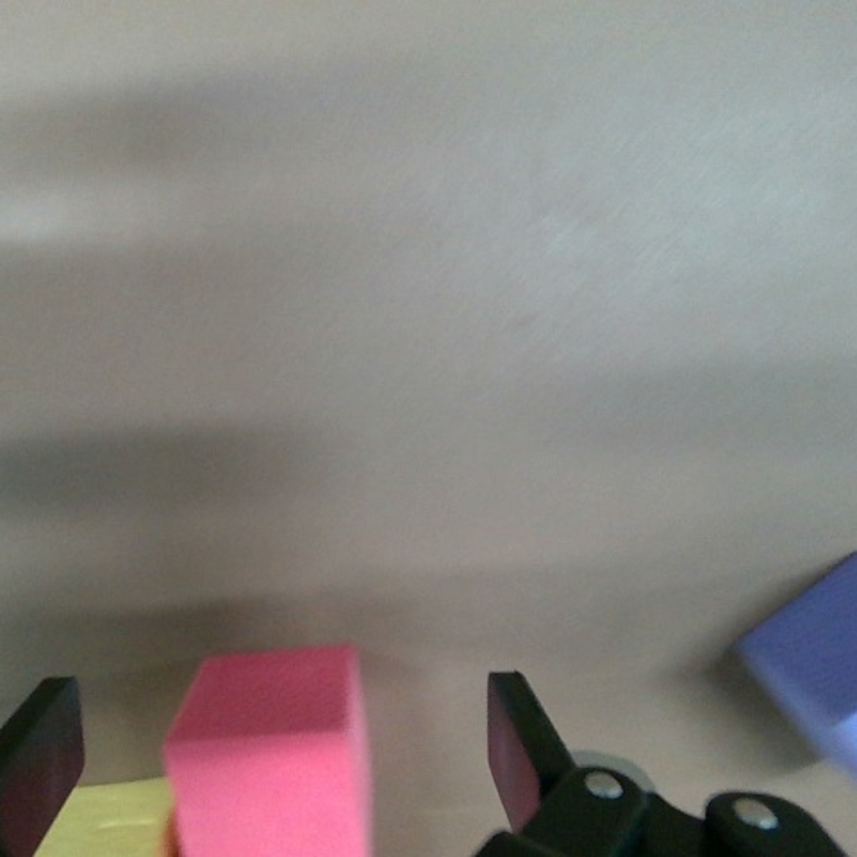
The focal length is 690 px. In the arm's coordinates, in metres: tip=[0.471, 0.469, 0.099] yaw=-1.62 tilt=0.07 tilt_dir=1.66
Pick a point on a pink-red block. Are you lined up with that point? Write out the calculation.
Pink-red block: pixel (270, 748)
Where the gripper would land: (321, 555)
Gap right in the picture ≈ -0.011 m
Gap up in the picture ≈ -0.043 m
Picture right, in the arm's axes = (cos(yaw), sin(yaw)) = (cos(-1.62), sin(-1.62)) = (-0.049, -0.999)
Picture up, in the arm's axes = (-sin(yaw), cos(yaw)) = (0.999, -0.049)
Move = gap right × picture right + gap up × picture up = -0.011 × (-0.049, -0.999) + (-0.043) × (0.999, -0.049) = (-0.042, 0.013) m
Target = tip + move = (0.471, 0.469) + (-0.042, 0.013) = (0.429, 0.482) m
Distance to move = √((-0.042)² + 0.013²) = 0.044 m
Lined up (within 0.02 m)? 0.044 ≥ 0.02, so no
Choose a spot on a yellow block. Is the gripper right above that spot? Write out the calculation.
Yellow block: pixel (106, 822)
Where the gripper would land: (321, 555)
Gap right in the picture ≈ -0.080 m
Gap up in the picture ≈ -0.096 m
Picture right, in the arm's axes = (cos(yaw), sin(yaw)) = (cos(-1.62), sin(-1.62)) = (-0.049, -0.999)
Picture up, in the arm's axes = (-sin(yaw), cos(yaw)) = (0.999, -0.049)
Move = gap right × picture right + gap up × picture up = -0.080 × (-0.049, -0.999) + (-0.096) × (0.999, -0.049) = (-0.092, 0.085) m
Target = tip + move = (0.471, 0.469) + (-0.092, 0.085) = (0.379, 0.554) m
Distance to move = √((-0.092)² + 0.085²) = 0.125 m
Lined up (within 0.02 m)? 0.125 ≥ 0.02, so no
